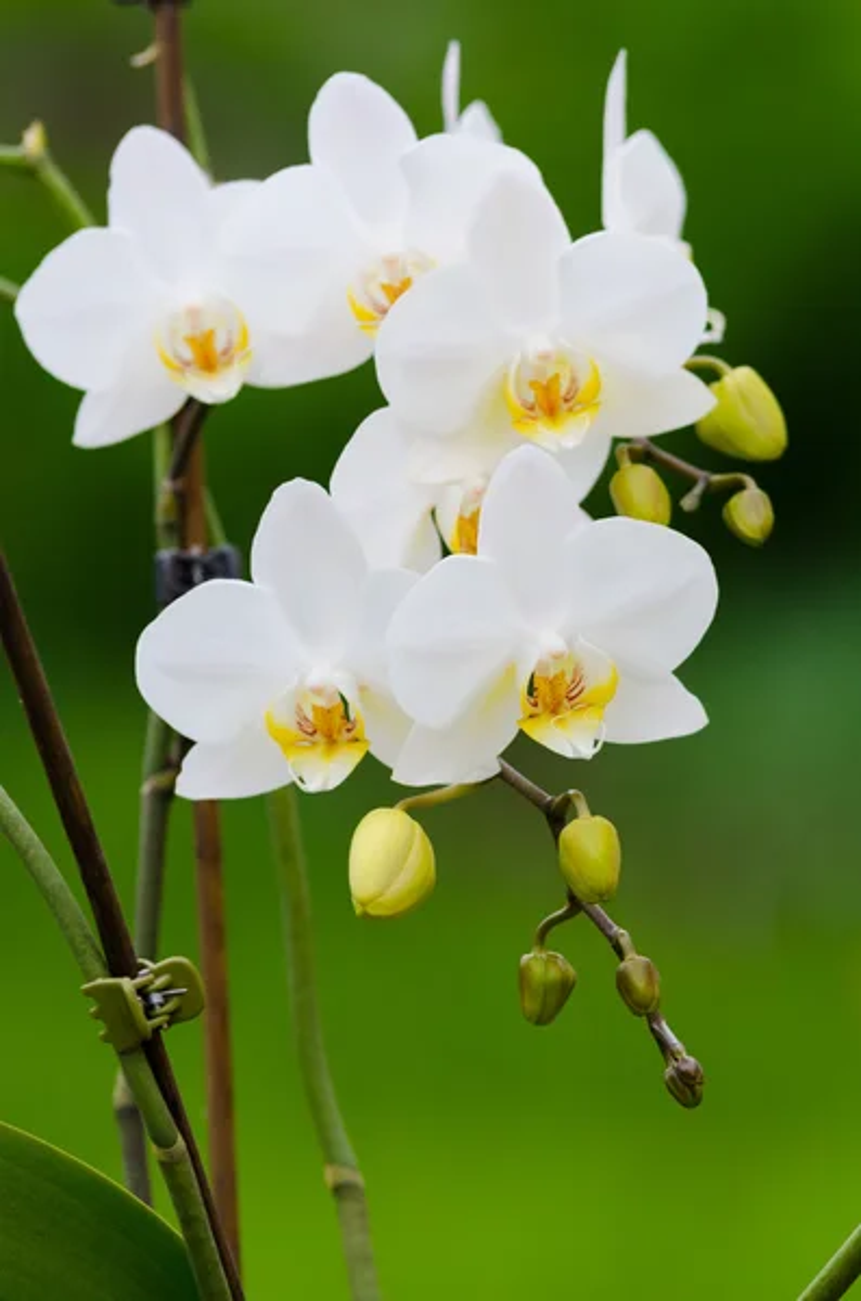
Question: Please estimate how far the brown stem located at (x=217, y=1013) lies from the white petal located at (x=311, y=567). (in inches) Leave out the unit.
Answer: 9.3

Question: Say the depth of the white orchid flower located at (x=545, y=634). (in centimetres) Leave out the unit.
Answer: 68.1

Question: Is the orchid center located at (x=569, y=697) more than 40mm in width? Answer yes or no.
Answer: No.

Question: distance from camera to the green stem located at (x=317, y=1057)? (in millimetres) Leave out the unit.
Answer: 823

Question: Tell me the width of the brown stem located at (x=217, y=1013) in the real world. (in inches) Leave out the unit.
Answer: 0.3

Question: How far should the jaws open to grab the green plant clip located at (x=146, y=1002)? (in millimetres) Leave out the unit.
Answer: 17

